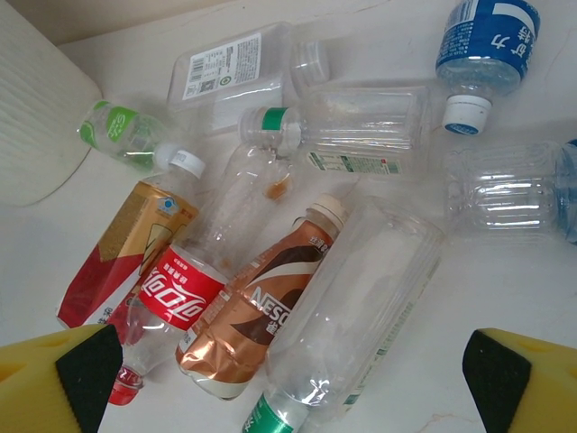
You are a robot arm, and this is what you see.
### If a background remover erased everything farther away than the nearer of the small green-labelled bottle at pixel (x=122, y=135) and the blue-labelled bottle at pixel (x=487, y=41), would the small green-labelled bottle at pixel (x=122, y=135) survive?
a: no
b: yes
a

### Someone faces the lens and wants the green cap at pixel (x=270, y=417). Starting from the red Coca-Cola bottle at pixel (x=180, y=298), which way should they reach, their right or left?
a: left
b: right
a

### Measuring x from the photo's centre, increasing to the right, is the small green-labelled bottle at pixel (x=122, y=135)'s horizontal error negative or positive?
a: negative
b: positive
a

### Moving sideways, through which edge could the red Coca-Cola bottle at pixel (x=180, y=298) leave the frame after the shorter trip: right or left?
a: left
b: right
a

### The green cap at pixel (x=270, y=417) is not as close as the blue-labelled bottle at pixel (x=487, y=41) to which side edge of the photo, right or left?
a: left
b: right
b

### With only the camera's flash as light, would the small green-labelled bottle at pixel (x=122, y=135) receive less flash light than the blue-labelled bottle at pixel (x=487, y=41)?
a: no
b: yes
b

